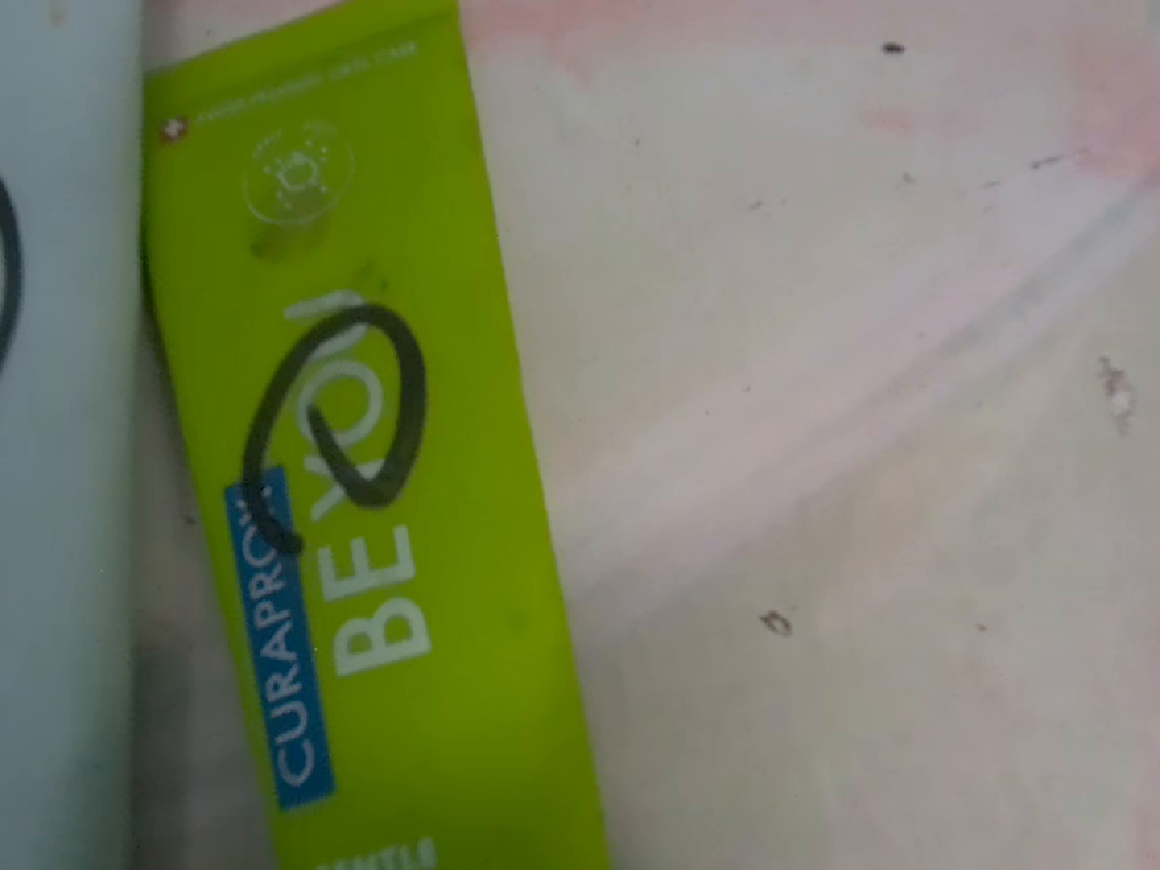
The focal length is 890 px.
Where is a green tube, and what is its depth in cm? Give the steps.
Position in the image: (327, 288)
Edge pixels: (239, 670), (564, 611)
Apparent span = sqrt((564 - 239)^2 + (670 - 611)^2) = 330 px
True span ≈ 3.3 cm
Depth = focal length * true span / apparent span = 890 * 3.3 / 330 = 8.9 cm
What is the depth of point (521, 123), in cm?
10.9
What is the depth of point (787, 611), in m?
0.101
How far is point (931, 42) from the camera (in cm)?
10.8
